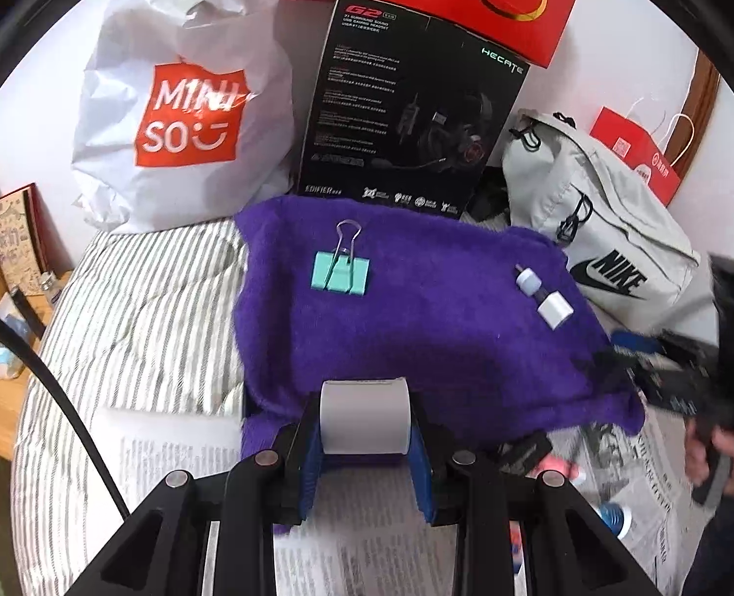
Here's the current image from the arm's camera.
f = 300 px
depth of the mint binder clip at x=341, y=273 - 22.9 cm
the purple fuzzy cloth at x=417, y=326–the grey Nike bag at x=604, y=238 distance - 28.0 cm
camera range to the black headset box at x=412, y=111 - 26.1 cm
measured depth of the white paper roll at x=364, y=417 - 9.8 cm
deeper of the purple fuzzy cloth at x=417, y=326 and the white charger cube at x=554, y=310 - The white charger cube
